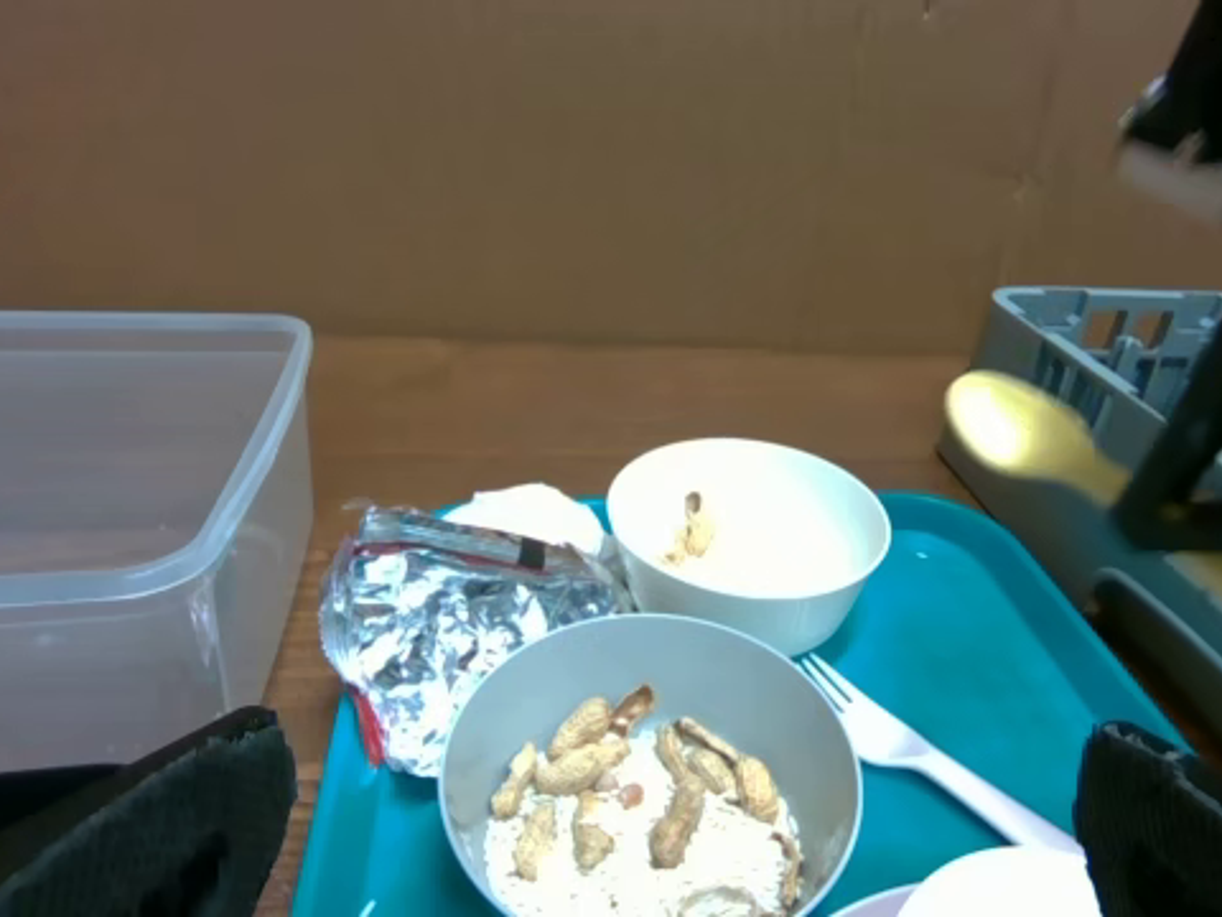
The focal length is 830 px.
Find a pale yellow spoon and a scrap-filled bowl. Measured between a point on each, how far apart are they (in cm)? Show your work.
Pale yellow spoon: pixel (1017, 429), depth: about 27.9 cm
Scrap-filled bowl: pixel (721, 683), depth: about 28.5 cm
Offset in the image plane: about 13.2 cm
Depth offset = 28.5 - 27.9 = 0.6 cm
Total distance = sqrt(offset in the image plane^2 + depth offset^2) = sqrt(13.2^2 + 0.6^2) = 13.2 cm
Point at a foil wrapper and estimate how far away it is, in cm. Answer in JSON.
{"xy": [444, 594], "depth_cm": 29.0}
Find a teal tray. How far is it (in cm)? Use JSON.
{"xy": [966, 645], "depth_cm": 36.0}
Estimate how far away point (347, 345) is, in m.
0.58
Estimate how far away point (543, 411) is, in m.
0.52
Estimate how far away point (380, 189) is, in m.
0.55
